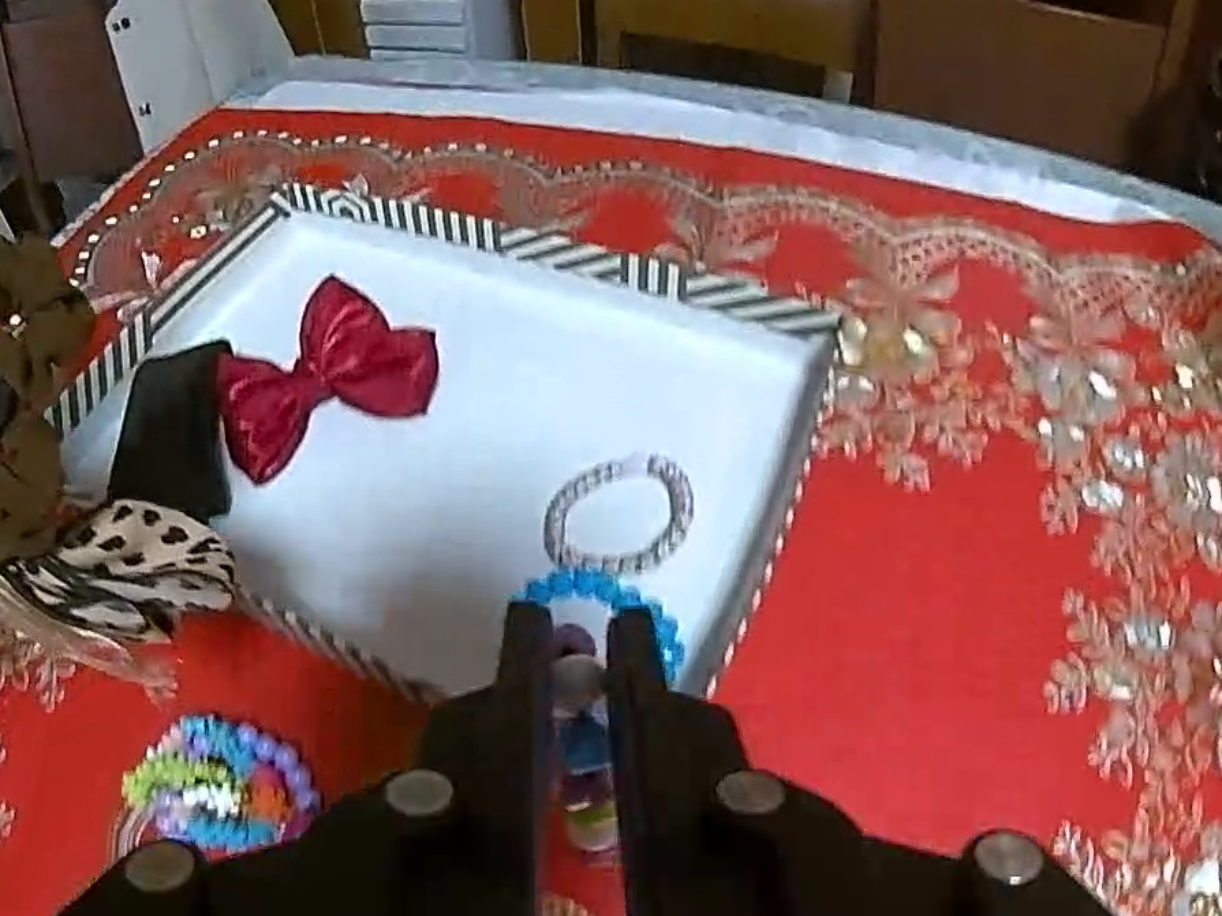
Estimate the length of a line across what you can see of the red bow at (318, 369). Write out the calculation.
Real size ≈ 10.0 cm
Endpoints: (223, 412), (414, 327)
Apparent size = √((414 - 223)² + (412 - 327)²) = 209 px
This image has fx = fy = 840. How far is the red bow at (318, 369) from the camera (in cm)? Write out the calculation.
Depth = focal length · real size / apparent size = 840 · 10.0 / 209 = 40.2 cm
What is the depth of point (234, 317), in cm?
44.5
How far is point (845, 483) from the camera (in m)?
0.349
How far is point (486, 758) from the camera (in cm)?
8.9
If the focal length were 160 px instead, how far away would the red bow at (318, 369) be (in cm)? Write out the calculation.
Depth = focal length · real size / apparent size = 160 · 10.0 / 209 = 7.7 cm
